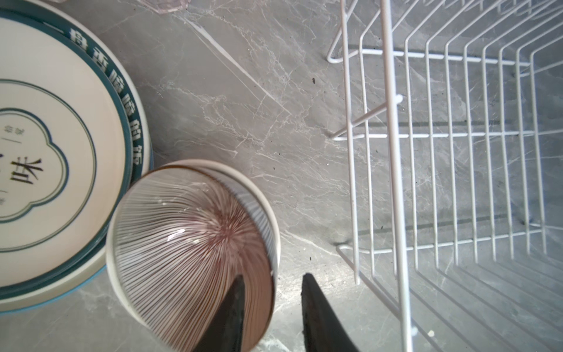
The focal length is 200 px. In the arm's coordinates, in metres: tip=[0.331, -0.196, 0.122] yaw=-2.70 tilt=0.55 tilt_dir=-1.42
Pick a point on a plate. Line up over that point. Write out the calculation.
Plate: pixel (63, 280)
Going straight down, the gripper lands at: (270, 280)
Gap right in the image ≈ -0.134 m
Gap up in the image ≈ -0.015 m
Image right, in the arm's axes = (cos(yaw), sin(yaw)) = (cos(-2.70), sin(-2.70)) = (-0.904, -0.427)
Image up, in the arm's axes = (-sin(yaw), cos(yaw)) = (0.427, -0.904)
Move = gap right × image right + gap up × image up = -0.134 × (-0.904, -0.427) + (-0.015) × (0.427, -0.904) = (0.115, 0.071) m
Goal = tip + move = (0.331, -0.196) + (0.115, 0.071) = (0.446, -0.125) m
Distance to move = √(0.115² + 0.071²) = 0.135 m
Lined up before the move (within 0.02 m)? 0.135 ≥ 0.02, so no
